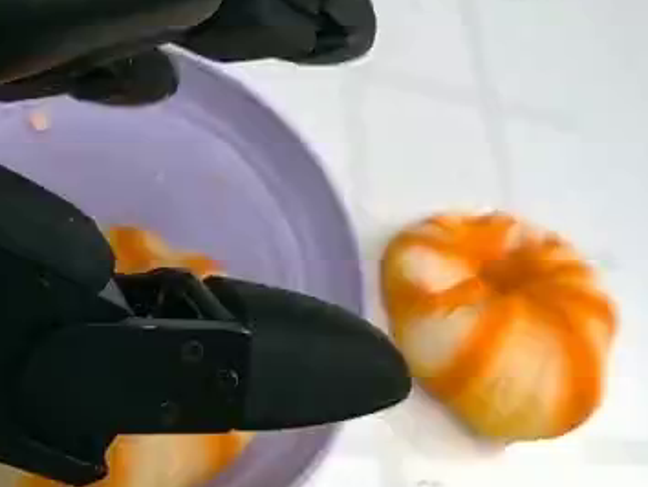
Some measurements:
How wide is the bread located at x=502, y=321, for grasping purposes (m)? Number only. 0.095
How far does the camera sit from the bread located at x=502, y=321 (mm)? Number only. 280
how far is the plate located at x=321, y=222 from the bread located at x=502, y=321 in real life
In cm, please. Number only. 8.0
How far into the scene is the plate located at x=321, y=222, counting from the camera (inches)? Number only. 11.7
